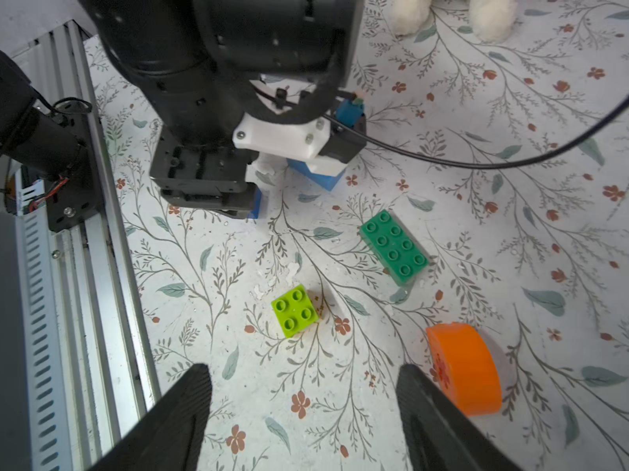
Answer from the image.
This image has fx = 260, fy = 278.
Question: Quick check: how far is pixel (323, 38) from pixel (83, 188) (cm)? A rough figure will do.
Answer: around 38 centimetres

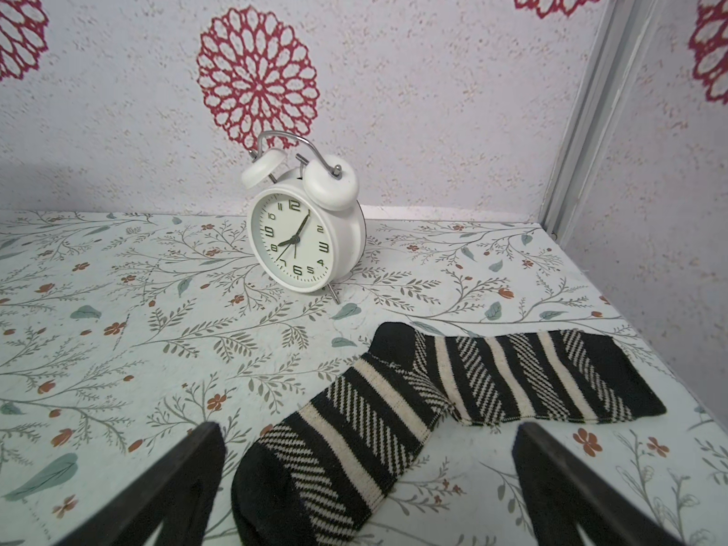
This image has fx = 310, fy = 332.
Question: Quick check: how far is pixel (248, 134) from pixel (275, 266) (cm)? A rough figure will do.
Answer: around 26 centimetres

